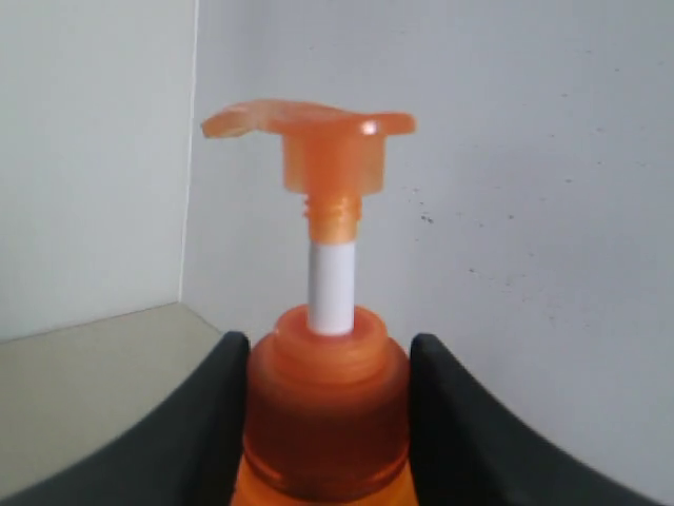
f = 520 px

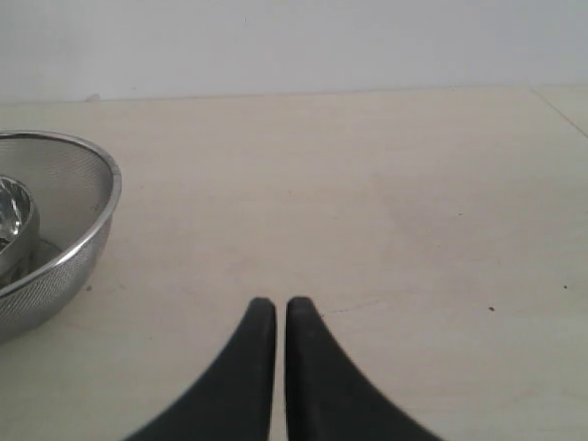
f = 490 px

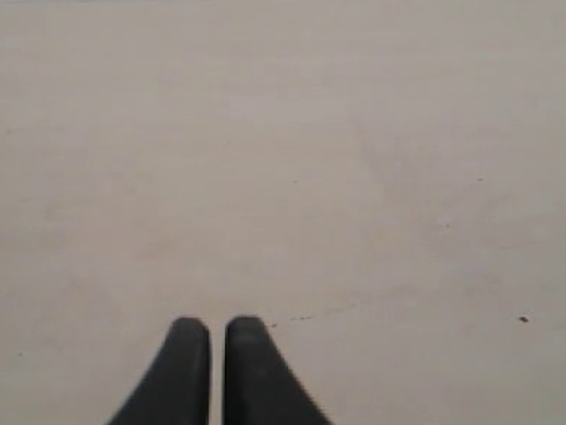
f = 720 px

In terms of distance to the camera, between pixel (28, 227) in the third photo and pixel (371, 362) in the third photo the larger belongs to pixel (28, 227) in the third photo.
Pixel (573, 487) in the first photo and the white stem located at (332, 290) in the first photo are 5.0 centimeters apart.
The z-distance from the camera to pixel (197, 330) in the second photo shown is 32.8 centimeters.
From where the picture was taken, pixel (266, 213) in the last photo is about 40.3 centimeters away.
